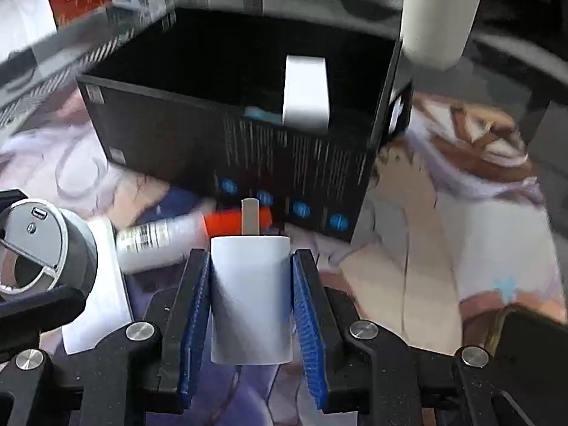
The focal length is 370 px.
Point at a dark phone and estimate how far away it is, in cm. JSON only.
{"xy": [541, 350], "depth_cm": 12.8}
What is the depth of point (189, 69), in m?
0.30
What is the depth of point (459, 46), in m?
0.31
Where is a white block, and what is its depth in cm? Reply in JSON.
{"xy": [306, 91], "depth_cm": 18.7}
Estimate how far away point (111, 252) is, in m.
0.19
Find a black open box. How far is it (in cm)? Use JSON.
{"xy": [251, 115], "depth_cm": 16.4}
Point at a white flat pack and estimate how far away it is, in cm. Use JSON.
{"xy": [100, 308], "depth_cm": 16.8}
